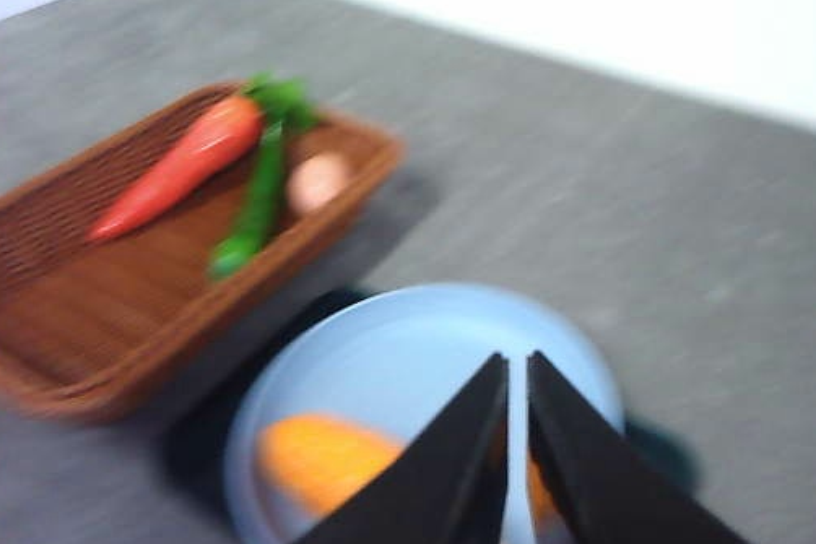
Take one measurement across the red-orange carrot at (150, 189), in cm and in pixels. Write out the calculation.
True span: about 15.3 cm
Edge pixels: (88, 238), (258, 106)
Apparent span = sqrt((258 - 88)^2 + (238 - 106)^2) = 215 px
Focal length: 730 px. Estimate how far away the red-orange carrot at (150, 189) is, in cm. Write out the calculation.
Distance from the camera = focal length * true span / apparent span = 730 * 15.3 / 215 = 51.9 cm
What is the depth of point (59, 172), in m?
0.51
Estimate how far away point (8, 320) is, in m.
0.47
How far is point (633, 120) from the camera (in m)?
0.74
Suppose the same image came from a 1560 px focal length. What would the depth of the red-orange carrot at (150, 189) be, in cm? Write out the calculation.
Distance from the camera = focal length * true span / apparent span = 1560 * 15.3 / 215 = 111.0 cm
